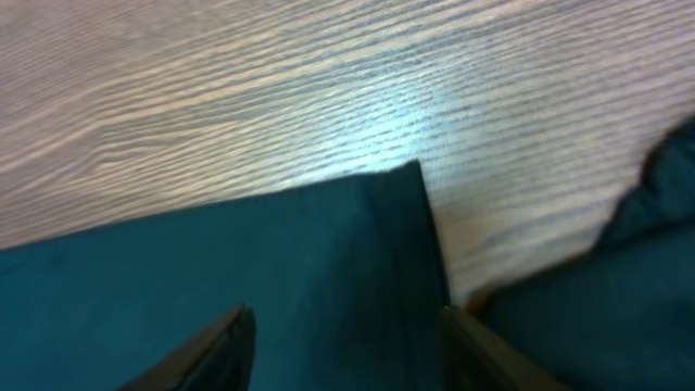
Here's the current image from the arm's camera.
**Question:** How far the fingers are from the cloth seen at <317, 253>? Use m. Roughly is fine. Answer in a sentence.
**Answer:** From the fingertips, the distance to the cloth seen at <317, 253> comes to 0.07 meters.

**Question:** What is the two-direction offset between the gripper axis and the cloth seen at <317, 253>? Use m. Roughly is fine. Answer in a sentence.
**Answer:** The alignment correction needed for the cloth seen at <317, 253> in the gripper's frame is 0.01 meters left and 0.02 meters down.

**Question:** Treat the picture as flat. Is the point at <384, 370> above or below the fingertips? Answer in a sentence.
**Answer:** The point at <384, 370> appears below the fingertips in the picture.

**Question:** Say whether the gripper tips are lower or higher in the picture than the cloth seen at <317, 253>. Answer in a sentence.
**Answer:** The gripper tips are lower in the picture.

